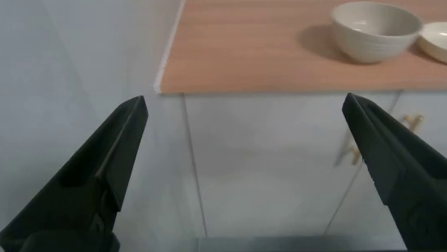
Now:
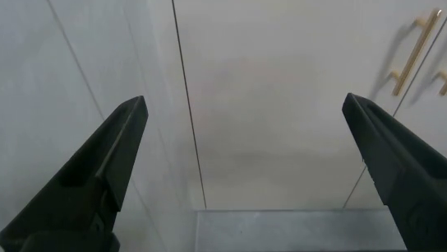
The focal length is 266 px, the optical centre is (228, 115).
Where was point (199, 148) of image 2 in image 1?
[201, 196]
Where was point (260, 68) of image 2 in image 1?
[247, 148]
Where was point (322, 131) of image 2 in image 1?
[299, 184]
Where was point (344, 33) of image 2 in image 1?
[310, 127]
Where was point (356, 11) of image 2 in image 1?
[317, 114]
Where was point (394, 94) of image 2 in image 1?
[353, 163]
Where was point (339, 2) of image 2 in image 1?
[305, 110]
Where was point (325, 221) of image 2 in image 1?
[309, 244]
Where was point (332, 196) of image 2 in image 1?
[313, 226]
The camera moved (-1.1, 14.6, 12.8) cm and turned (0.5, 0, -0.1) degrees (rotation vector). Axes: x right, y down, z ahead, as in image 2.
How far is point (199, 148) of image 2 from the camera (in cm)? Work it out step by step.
Same point in image 1: (201, 196)
Lens distortion: small
Corrected for the turn = (201, 196) rotated by (-0.5, 0, 0.1) degrees = (201, 198)
Parallax in y = 198 - 148 = 50 px
Pixels from centre = 198 - 115 = 83 px
Depth = (focal length * move down - pixels from centre * move ahead) / parallax = (266 * 14.6 - 83 * 12.8) / 50 = (3883.6 - 1062.4) / 50 = 2821.2 / 50 = 56.4 cm
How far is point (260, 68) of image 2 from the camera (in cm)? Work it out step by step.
Same point in image 1: (247, 148)
Lens distortion: small
Corrected for the turn = (247, 148) rotated by (-0.5, 0, 0.1) degrees = (247, 150)
Parallax in y = 150 - 68 = 82 px
Pixels from centre = 150 - 115 = 35 px
Depth = (focal length * move down - pixels from centre * move ahead) / parallax = (266 * 14.6 - 35 * 12.8) / 82 = (3883.6 - 448) / 82 = 3435.6 / 82 = 41.9 cm
